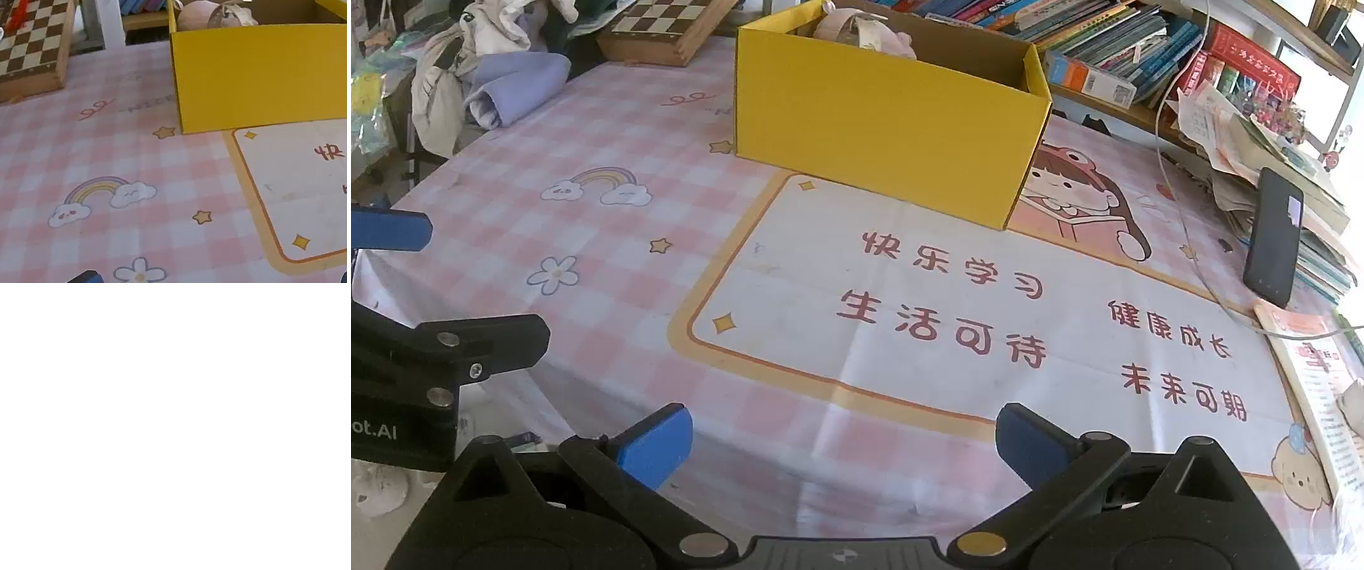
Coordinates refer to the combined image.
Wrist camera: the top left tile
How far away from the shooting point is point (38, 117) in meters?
0.49

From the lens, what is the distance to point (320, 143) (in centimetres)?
36.3

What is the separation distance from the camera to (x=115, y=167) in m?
0.37

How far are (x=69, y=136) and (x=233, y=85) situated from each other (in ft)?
0.68

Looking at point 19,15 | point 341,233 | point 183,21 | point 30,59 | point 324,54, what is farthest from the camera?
point 19,15

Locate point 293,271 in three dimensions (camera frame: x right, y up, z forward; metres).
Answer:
(0.085, -0.092, 0.239)

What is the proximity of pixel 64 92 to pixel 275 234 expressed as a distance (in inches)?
16.01

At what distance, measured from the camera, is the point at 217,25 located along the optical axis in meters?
0.43

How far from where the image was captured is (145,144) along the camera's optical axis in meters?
0.40

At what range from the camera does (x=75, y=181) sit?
36.0cm

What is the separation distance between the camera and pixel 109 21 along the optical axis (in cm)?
67.0

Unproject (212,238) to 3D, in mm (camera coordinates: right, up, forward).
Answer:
(30, -76, 277)

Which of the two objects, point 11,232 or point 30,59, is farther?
point 30,59

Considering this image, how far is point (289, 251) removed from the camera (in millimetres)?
255

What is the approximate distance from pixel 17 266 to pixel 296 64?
1.078 feet

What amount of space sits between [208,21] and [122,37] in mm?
291

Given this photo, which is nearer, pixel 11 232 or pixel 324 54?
pixel 11 232
